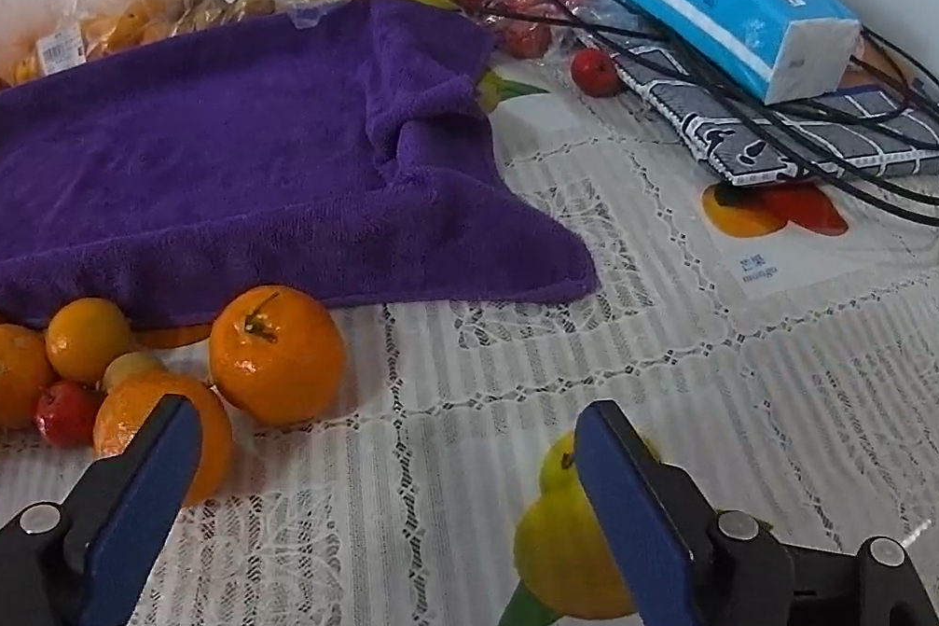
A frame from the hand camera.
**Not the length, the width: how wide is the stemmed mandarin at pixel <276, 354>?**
Just about 4.4 cm.

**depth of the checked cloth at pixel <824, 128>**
23.4 cm or so.

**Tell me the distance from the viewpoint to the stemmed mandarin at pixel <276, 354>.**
The stemmed mandarin at pixel <276, 354> sits about 16.1 cm away.

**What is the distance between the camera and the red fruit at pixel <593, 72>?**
Maybe 28.5 cm.

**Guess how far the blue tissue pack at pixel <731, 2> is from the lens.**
Around 24.2 cm.

